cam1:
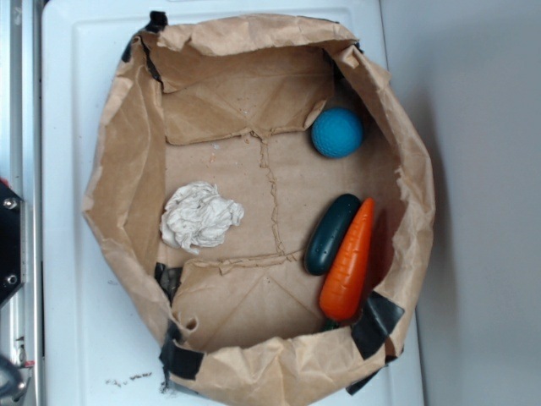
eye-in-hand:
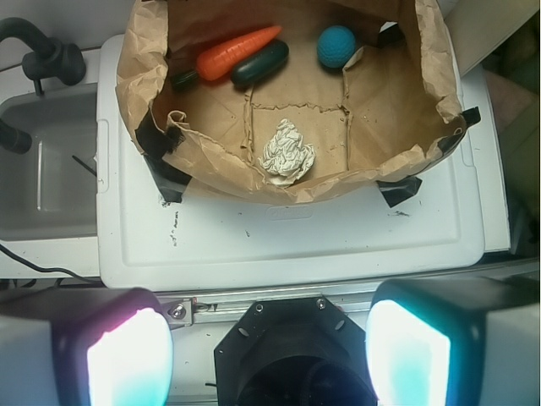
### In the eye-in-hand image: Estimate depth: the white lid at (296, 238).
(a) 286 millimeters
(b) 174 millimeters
a

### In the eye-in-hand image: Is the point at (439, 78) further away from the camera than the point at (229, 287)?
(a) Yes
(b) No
b

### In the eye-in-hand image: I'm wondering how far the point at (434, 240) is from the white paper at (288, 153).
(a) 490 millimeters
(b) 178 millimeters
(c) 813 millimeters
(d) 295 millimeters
b

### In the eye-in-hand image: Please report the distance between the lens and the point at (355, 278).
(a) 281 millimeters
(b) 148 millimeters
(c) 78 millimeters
a

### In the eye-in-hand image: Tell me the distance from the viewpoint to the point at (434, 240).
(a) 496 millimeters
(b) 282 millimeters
b

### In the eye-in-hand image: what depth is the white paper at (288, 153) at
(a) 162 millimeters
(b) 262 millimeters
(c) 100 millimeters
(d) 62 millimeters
b

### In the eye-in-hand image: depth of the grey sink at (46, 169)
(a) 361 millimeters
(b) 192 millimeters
a

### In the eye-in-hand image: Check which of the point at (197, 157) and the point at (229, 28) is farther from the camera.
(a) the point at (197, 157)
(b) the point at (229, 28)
b

